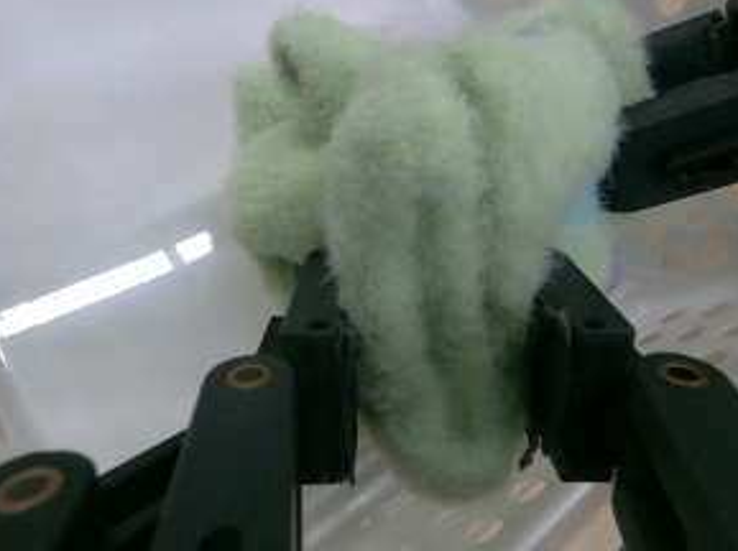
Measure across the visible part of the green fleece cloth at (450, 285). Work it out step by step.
Physical size: about 6.6 cm
Edge pixels: (431, 46), (468, 496)
Size in the image = sqrt((468 - 431)^2 + (496 - 46)^2) = 452 px
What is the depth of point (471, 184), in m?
0.070
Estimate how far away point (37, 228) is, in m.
0.147
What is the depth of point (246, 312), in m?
0.162
